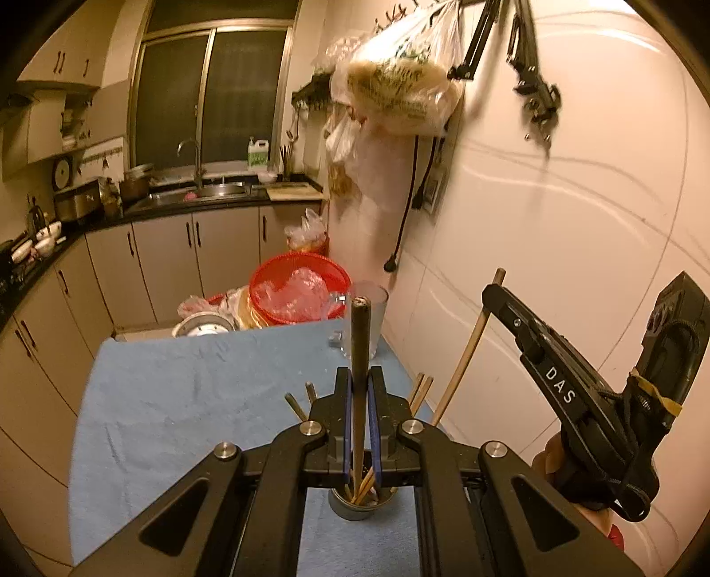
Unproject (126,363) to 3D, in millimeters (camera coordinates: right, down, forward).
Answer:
(-494, 128, 429)

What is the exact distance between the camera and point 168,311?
4.654ft

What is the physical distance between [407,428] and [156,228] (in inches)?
61.18

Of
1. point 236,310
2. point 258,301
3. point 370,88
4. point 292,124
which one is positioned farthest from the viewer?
point 292,124

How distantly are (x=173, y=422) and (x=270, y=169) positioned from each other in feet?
5.79

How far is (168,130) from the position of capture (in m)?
1.27

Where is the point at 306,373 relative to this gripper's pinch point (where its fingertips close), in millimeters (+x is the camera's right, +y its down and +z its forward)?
(-92, 100, 387)

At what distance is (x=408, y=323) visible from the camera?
0.74 metres

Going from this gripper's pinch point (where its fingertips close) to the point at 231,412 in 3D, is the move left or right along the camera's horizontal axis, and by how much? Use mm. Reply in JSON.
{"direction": "left", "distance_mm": 211}

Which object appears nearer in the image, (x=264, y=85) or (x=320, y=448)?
(x=320, y=448)

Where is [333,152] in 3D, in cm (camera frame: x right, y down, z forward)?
(-7.3, -53.0, 84.6)

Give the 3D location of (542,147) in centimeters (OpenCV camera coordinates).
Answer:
(29.1, -24.3, 29.3)

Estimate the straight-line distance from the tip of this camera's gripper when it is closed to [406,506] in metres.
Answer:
0.34

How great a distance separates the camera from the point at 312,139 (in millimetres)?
1386

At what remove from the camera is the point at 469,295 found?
513mm

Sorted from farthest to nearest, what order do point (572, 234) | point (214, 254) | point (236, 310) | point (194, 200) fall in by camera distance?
point (214, 254)
point (194, 200)
point (236, 310)
point (572, 234)

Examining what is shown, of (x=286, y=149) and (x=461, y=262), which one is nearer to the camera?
(x=461, y=262)

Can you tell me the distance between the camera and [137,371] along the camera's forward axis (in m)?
0.42

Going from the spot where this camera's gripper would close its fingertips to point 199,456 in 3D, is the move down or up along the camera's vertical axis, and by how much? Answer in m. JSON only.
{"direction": "down", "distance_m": 0.205}

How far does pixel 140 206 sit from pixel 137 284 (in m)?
0.46

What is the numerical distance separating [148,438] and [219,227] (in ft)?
3.93

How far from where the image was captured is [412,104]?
0.39 meters

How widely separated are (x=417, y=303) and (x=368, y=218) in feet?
1.24

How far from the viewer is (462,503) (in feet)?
0.16

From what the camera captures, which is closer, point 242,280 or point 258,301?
point 258,301

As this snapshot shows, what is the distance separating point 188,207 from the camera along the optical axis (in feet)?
3.78

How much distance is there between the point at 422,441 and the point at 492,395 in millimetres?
486
